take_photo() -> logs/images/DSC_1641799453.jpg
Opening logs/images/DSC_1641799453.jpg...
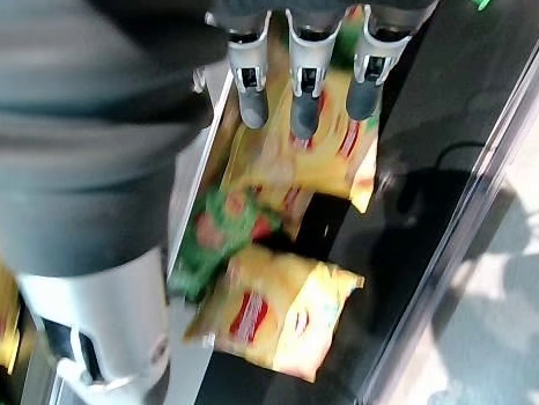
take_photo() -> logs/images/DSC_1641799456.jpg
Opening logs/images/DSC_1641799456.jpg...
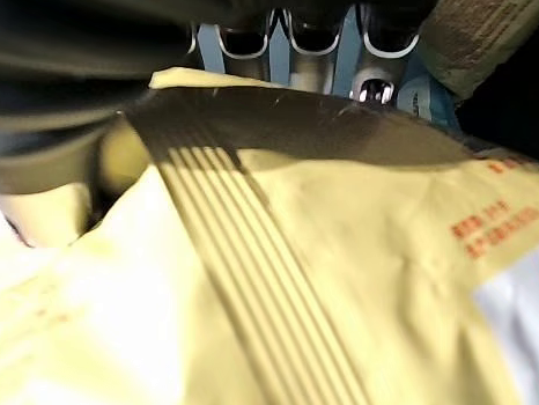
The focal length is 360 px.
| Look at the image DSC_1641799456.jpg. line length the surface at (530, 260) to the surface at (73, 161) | 9 centimetres |
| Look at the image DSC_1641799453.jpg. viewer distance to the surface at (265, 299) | 52 centimetres |
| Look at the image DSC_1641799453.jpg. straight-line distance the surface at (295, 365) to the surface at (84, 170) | 54 centimetres |
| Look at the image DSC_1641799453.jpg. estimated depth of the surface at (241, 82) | 17 centimetres |
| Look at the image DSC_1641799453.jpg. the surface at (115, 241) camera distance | 6 centimetres |
